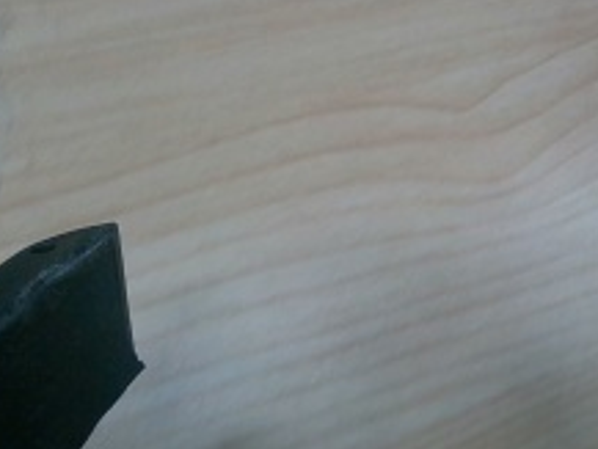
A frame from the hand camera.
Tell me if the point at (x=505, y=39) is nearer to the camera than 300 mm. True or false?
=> true
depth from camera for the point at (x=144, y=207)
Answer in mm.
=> Maybe 148 mm.
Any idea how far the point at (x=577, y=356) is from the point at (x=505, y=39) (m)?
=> roughly 0.10 m
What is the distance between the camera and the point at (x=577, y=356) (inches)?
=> About 5 in from the camera.
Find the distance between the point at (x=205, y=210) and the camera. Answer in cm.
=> Roughly 15 cm.
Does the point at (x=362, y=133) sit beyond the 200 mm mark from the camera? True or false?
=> false
